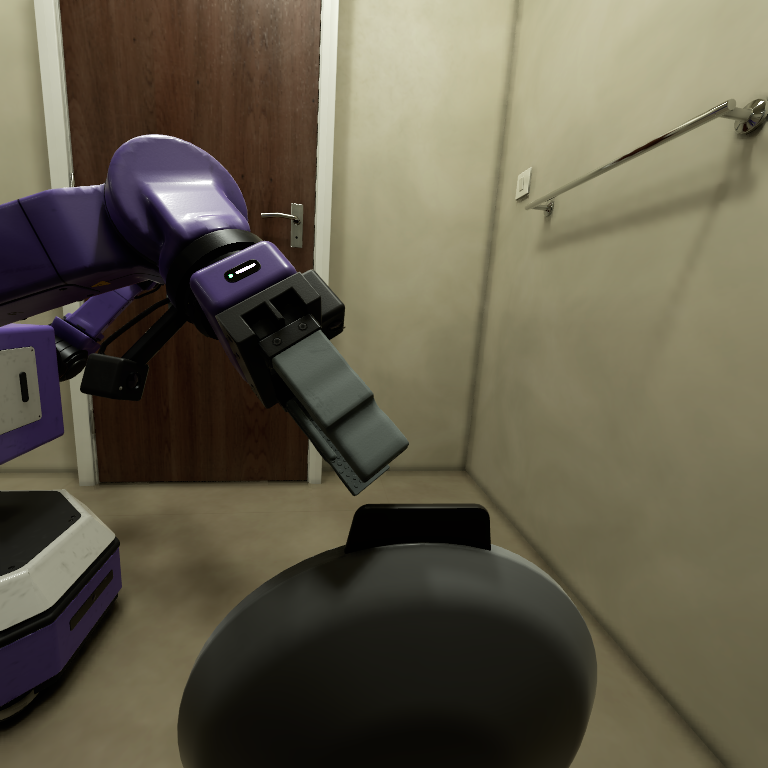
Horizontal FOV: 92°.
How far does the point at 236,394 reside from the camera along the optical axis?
4.691ft

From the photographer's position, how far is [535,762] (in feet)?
0.670

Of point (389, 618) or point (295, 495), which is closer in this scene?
point (389, 618)

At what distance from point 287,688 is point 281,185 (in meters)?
1.457

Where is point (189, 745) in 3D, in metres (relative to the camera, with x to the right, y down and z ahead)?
(-0.102, 0.189, 0.193)

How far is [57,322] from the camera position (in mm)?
836

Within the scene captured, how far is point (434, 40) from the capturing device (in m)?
1.393

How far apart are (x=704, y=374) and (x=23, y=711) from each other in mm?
1342

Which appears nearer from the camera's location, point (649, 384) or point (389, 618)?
point (389, 618)

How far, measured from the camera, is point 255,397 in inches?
56.83

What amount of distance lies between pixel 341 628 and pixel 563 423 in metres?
1.043

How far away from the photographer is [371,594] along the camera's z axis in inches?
6.94

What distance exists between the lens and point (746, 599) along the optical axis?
0.600 m

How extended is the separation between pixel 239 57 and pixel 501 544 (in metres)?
1.820

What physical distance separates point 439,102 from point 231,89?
763 mm

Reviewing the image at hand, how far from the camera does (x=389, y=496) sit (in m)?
1.470

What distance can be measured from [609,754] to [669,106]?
48.63 inches

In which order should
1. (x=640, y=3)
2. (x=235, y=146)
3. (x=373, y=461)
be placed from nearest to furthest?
(x=373, y=461), (x=640, y=3), (x=235, y=146)

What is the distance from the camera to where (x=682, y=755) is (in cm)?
63.5

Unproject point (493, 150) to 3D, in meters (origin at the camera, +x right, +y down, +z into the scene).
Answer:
(0.447, -0.952, 1.504)

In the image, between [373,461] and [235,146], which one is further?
[235,146]

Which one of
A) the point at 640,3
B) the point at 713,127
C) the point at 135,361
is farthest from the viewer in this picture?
the point at 640,3

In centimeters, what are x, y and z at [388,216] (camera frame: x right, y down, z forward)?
(1.8, -67.7, 149.0)
